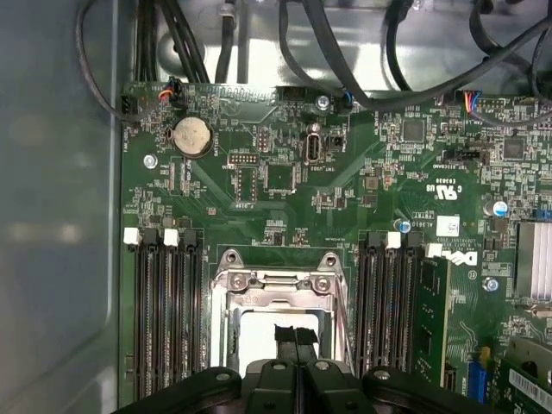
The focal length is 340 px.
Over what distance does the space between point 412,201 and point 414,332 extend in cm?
7.4

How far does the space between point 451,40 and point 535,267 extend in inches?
5.51

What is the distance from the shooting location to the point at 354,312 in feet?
0.636

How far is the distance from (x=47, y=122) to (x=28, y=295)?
0.066 meters

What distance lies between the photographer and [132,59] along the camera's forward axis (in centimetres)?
20.0

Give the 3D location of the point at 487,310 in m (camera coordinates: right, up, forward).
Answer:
(0.124, -0.057, 0.196)

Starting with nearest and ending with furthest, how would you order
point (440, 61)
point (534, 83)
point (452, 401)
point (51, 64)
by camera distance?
point (452, 401)
point (51, 64)
point (534, 83)
point (440, 61)

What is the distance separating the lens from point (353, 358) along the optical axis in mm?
194

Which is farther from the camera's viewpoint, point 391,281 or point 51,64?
point 391,281

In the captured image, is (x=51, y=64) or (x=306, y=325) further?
(x=306, y=325)

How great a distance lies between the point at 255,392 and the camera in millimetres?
93

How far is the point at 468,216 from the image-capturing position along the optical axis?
19.4 centimetres

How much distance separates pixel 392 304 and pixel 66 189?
17.4cm

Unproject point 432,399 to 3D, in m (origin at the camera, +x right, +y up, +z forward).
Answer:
(0.044, -0.052, 0.093)

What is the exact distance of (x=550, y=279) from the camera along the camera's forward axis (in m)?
0.185

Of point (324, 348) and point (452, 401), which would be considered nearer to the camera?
point (452, 401)

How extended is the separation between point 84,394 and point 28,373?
49mm

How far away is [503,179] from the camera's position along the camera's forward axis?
0.194 m

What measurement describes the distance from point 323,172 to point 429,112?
0.227ft

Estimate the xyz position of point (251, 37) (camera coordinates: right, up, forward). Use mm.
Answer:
(-14, 104, 203)

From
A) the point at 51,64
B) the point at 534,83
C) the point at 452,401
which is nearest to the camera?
the point at 452,401

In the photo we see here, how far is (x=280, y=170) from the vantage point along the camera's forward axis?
0.192 m

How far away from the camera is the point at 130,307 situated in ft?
0.628
